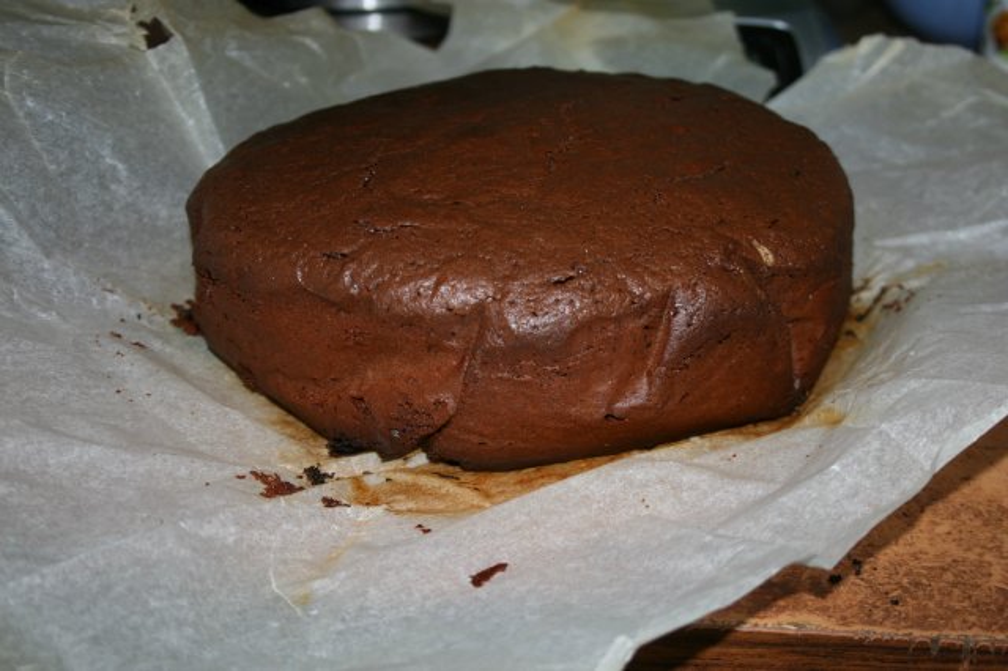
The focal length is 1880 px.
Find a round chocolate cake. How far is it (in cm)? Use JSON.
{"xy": [528, 263], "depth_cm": 55.6}
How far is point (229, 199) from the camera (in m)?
0.60
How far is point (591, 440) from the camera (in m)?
0.56
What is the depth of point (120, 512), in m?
0.53
